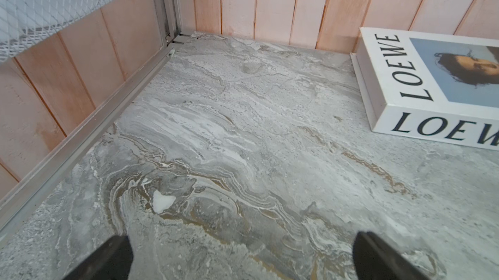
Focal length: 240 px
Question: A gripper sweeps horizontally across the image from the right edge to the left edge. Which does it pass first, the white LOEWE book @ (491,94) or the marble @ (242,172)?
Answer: the white LOEWE book

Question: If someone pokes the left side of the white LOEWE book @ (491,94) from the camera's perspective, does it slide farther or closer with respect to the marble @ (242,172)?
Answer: farther

